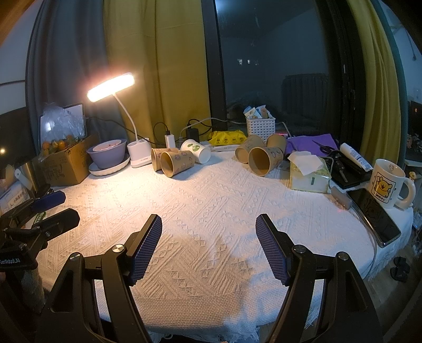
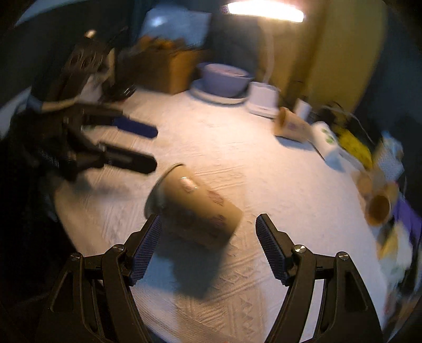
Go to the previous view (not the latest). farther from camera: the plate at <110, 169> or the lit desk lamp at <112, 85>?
the plate
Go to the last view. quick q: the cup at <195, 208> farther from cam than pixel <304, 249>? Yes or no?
yes
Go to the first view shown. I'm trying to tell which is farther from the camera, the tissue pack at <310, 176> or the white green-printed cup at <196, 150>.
the white green-printed cup
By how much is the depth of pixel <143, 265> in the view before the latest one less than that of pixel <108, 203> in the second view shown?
11.3 centimetres
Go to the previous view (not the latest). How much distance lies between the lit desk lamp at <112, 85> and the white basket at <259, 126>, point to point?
49.3 centimetres
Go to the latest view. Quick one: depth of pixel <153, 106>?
36.6 centimetres
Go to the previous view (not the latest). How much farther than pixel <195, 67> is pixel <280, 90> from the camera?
18.3 centimetres
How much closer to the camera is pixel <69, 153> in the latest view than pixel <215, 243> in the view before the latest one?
14.8 centimetres
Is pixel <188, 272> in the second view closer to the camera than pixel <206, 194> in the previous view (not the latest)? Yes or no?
yes
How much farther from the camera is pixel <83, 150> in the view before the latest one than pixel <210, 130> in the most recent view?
14.6 centimetres
